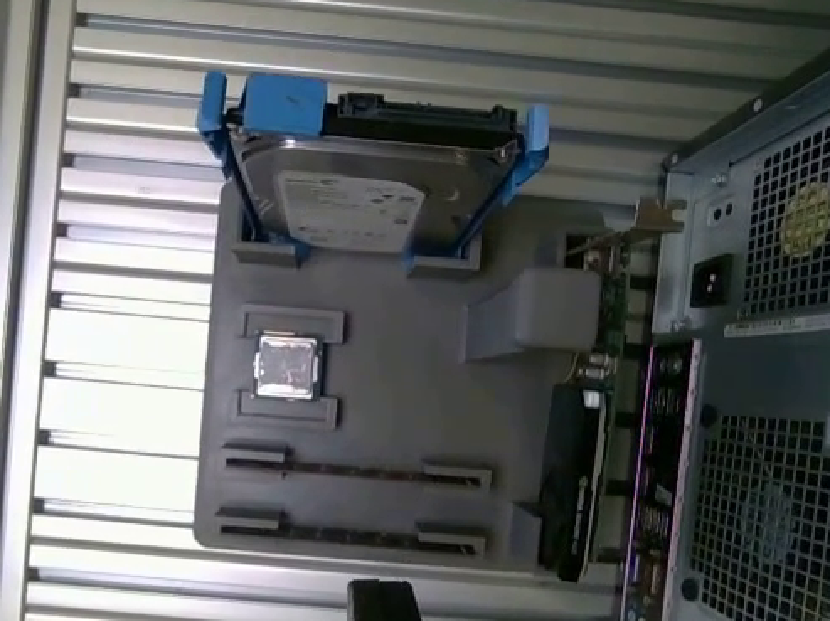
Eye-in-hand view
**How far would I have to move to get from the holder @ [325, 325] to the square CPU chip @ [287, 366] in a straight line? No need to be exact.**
Approx. 30 mm

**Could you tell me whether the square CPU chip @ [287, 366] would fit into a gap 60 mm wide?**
Yep

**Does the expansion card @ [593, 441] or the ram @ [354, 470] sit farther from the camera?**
The ram

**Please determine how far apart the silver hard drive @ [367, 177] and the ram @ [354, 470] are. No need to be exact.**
Approx. 172 mm

